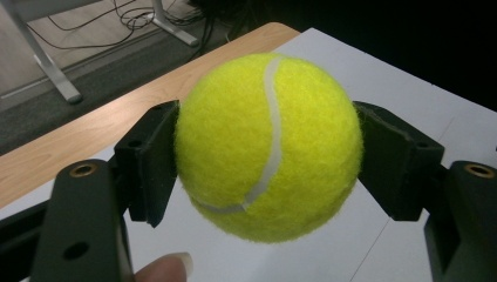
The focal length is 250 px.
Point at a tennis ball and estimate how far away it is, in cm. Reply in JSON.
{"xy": [267, 141], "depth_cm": 7.8}
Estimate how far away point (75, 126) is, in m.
0.368
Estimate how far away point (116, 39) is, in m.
1.701
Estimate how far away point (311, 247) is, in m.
0.251
